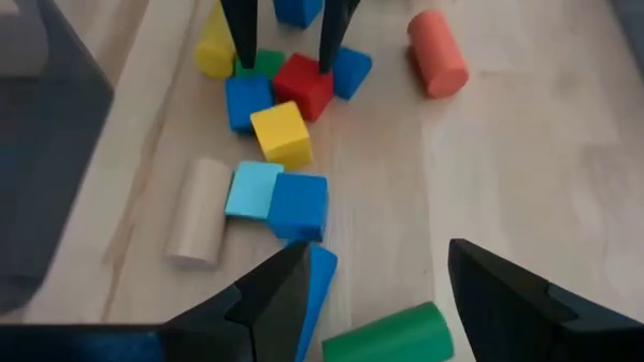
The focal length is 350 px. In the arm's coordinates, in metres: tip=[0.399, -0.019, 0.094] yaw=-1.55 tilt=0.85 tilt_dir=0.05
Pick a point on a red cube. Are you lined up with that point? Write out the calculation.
Red cube: pixel (302, 86)
Going straight down, the gripper lands at: (372, 309)
Offset right in the image ≈ -0.042 m
Offset up in the image ≈ 0.136 m
Image right, in the arm's axes = (cos(yaw), sin(yaw)) = (cos(-1.55), sin(-1.55)) = (0.021, -1.000)
Image up, in the arm's axes = (-sin(yaw), cos(yaw)) = (1.000, 0.021)
Move = offset right * image right + offset up * image up = -0.042 * (0.021, -1.000) + 0.136 * (1.000, 0.021) = (0.135, 0.045) m
Goal = tip + move = (0.399, -0.019) + (0.135, 0.045) = (0.534, 0.026) m
Distance to move = sqrt(0.135^2 + 0.045^2) = 0.142 m
Lined up (within 0.02 m)? 0.142 >= 0.02, so no
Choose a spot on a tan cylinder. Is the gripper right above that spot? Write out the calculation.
Tan cylinder: pixel (197, 232)
Going straight down, the gripper lands at: (372, 309)
Offset right in the image ≈ -0.095 m
Offset up in the image ≈ 0.036 m
Image right, in the arm's axes = (cos(yaw), sin(yaw)) = (cos(-1.55), sin(-1.55)) = (0.021, -1.000)
Image up, in the arm's axes = (-sin(yaw), cos(yaw)) = (1.000, 0.021)
Move = offset right * image right + offset up * image up = -0.095 * (0.021, -1.000) + 0.036 * (1.000, 0.021) = (0.034, 0.096) m
Goal = tip + move = (0.399, -0.019) + (0.034, 0.096) = (0.433, 0.077) m
Distance to move = sqrt(0.034^2 + 0.096^2) = 0.102 m
Lined up (within 0.02 m)? 0.102 >= 0.02, so no
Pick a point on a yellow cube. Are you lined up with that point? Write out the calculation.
Yellow cube: pixel (281, 129)
Going straight down, the gripper lands at: (372, 309)
Offset right in the image ≈ -0.053 m
Offset up in the image ≈ 0.100 m
Image right, in the arm's axes = (cos(yaw), sin(yaw)) = (cos(-1.55), sin(-1.55)) = (0.021, -1.000)
Image up, in the arm's axes = (-sin(yaw), cos(yaw)) = (1.000, 0.021)
Move = offset right * image right + offset up * image up = -0.053 * (0.021, -1.000) + 0.100 * (1.000, 0.021) = (0.099, 0.055) m
Goal = tip + move = (0.399, -0.019) + (0.099, 0.055) = (0.498, 0.036) m
Distance to move = sqrt(0.099^2 + 0.055^2) = 0.113 m
Lined up (within 0.02 m)? 0.113 >= 0.02, so no
